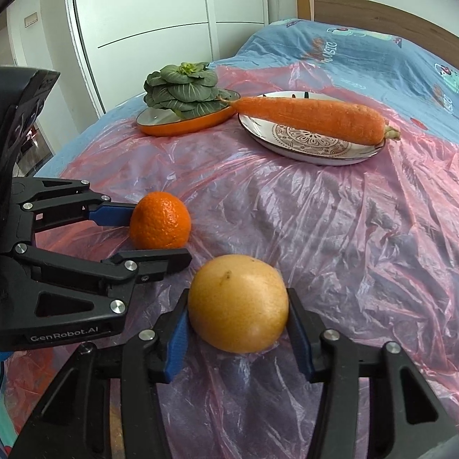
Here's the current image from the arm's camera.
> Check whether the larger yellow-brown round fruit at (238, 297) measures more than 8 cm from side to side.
No
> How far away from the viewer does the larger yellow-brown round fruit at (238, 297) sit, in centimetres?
9 cm
